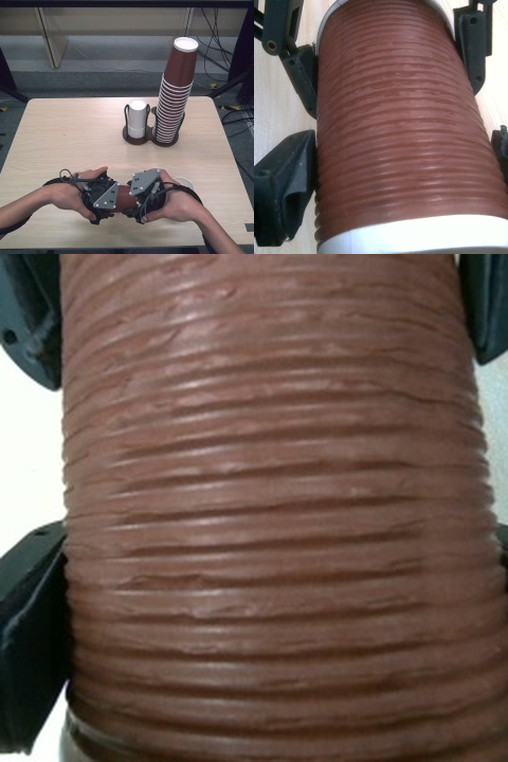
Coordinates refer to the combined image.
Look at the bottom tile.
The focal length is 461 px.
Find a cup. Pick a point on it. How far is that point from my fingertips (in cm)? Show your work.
Where the fingertips would meet: pixel (274, 539), depth ≈ 11.4 cm
Cup: pixel (274, 485), depth ≈ 5.4 cm
Ahead = object depth - fingertip depth = 5.4 - 11.4 = -6.0 cm
Right of the fingertips ≈ -0.5 cm
Down from the fingertips ≈ -1.0 cm
Total distance = √(ahead² + right² + down²) = √((-6.0)² + (-0.5)² + (-1.0)²) = 6.1 cm
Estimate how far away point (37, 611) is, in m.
0.07
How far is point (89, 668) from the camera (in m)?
0.07
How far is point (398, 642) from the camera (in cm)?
5.3
